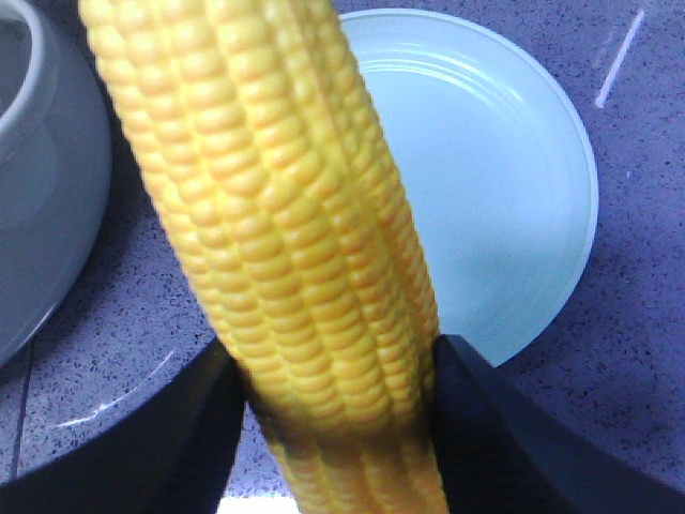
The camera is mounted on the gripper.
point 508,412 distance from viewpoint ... 9cm
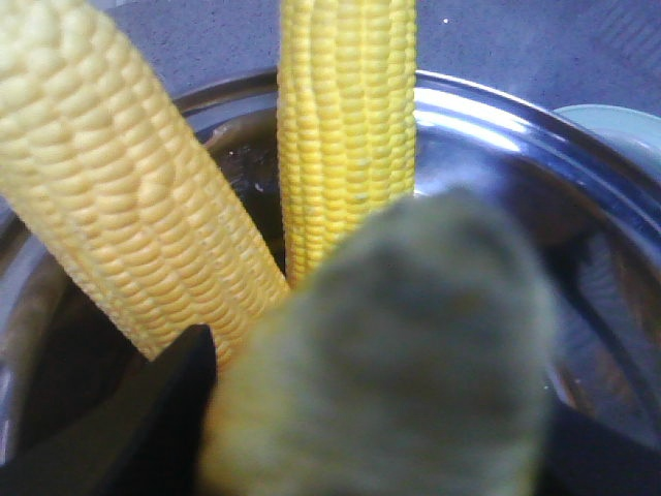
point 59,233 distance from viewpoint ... 12cm
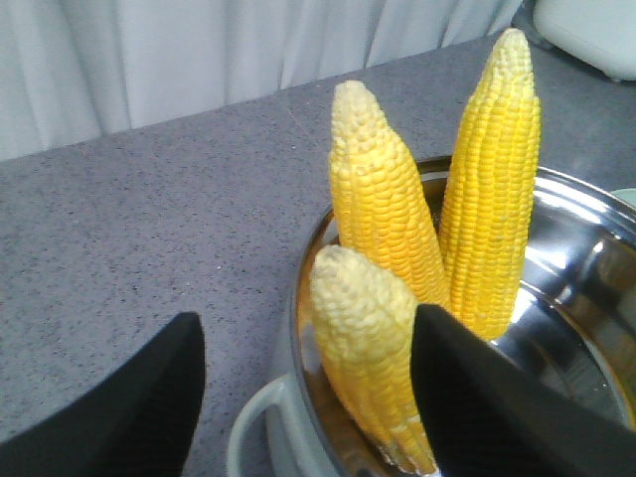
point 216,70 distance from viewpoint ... 53cm
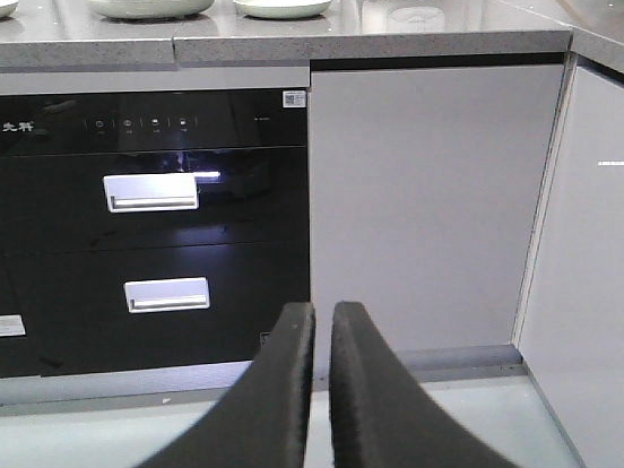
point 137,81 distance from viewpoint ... 95cm
